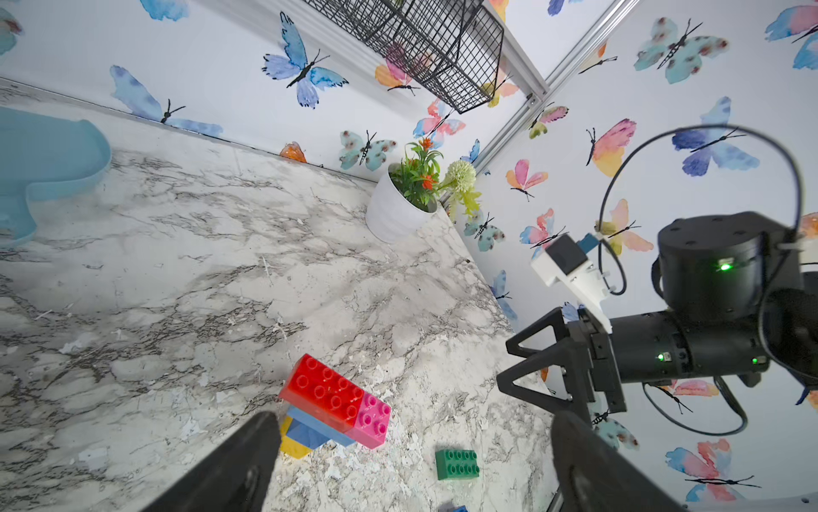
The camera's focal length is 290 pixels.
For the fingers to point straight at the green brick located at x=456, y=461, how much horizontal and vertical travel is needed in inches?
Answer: Correction is 2.4in to the right and 12.9in down.
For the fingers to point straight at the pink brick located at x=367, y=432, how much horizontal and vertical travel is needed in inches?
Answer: Correction is 1.5in to the left and 5.8in down.
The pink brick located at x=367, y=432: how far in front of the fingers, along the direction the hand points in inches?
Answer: Approximately 3.8in.
